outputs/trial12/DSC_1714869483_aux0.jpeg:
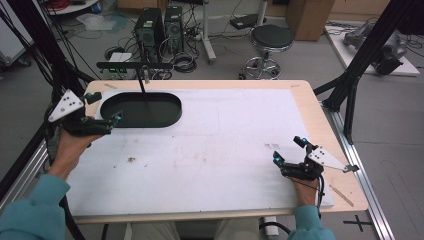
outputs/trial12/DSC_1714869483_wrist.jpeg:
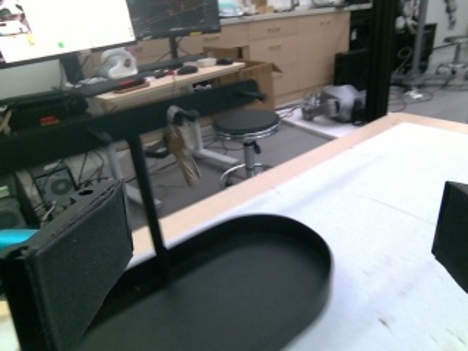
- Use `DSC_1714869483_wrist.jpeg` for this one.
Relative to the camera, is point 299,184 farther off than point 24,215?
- no
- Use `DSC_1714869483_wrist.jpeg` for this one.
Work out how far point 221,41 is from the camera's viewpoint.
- 2.78 m
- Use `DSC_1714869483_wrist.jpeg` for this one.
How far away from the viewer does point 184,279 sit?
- 0.34 m
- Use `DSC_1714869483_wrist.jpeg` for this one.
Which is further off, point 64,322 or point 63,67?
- point 63,67
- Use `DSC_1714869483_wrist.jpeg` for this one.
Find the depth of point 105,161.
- 2.21 m
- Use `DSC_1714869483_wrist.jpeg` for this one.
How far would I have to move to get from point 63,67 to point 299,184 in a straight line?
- 1.56 m
